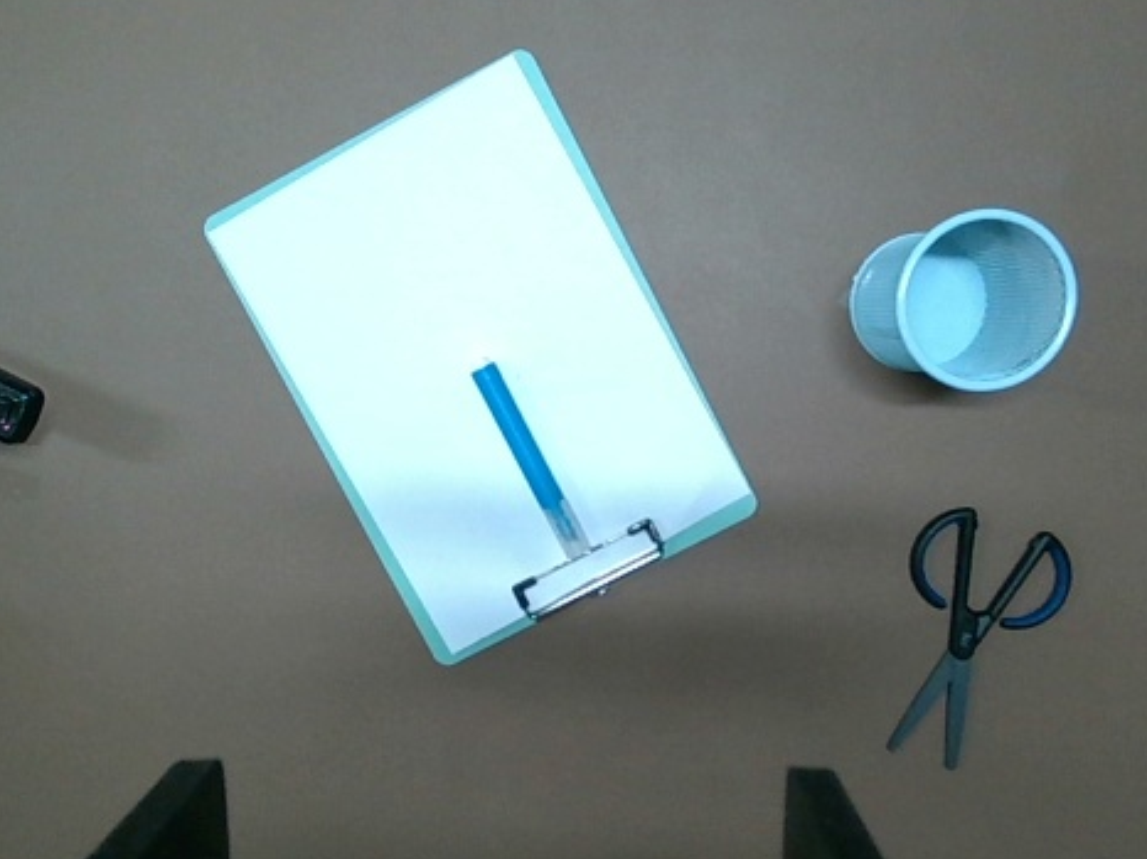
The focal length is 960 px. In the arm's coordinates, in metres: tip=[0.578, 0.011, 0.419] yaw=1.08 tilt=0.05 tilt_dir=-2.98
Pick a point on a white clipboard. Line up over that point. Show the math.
White clipboard: at (449, 244)
Where the gripper would land: (574, 491)
Gap right in the picture ~ -0.073 m
Gap up in the picture ~ 0.149 m
Picture right, in the arm's axes = (cos(yaw), sin(yaw)) = (cos(1.08), sin(1.08)) = (0.471, 0.882)
Picture up, in the arm's axes = (-sin(yaw), cos(yaw)) = (-0.882, 0.471)
Move = gap right * picture right + gap up * picture up = -0.073 * (0.471, 0.882) + 0.149 * (-0.882, 0.471) = (-0.166, 0.006) m
Goal = tip + move = (0.578, 0.011) + (-0.166, 0.006) = (0.412, 0.017) m
Length of the move = sqrt((-0.166)**2 + 0.006**2) = 0.166 m
Lined up before the move (within 0.02 m)? 0.166 >= 0.02, so no
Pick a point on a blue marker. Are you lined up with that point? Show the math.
Blue marker: at (562, 520)
Where the gripper would land: (574, 491)
Gap right in the picture ~ -0.008 m
Gap up in the picture ~ -0.017 m
Picture right, in the arm's axes = (cos(yaw), sin(yaw)) = (cos(1.08), sin(1.08)) = (0.471, 0.882)
Picture up, in the arm's axes = (-sin(yaw), cos(yaw)) = (-0.882, 0.471)
Move = gap right * picture right + gap up * picture up = -0.008 * (0.471, 0.882) + (-0.017) * (-0.882, 0.471) = (0.011, -0.015) m
Goal = tip + move = (0.578, 0.011) + (0.011, -0.015) = (0.589, -0.004) m
Length of the move = sqrt(0.011**2 + (-0.015)**2) = 0.019 m
Lined up (within 0.02 m)? 0.019 < 0.02, so yes
